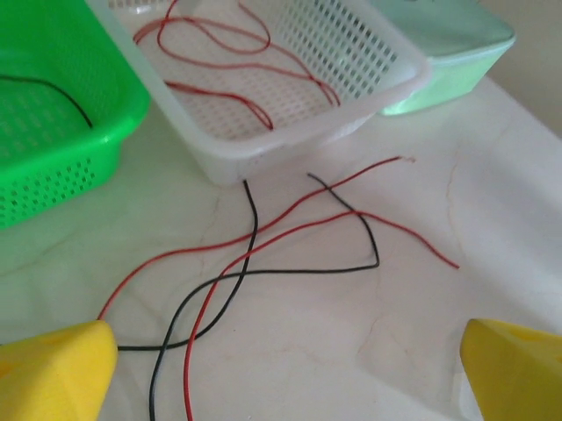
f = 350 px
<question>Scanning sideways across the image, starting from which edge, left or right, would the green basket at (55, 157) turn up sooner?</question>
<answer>Left</answer>
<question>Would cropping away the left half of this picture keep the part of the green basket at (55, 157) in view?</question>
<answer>No</answer>
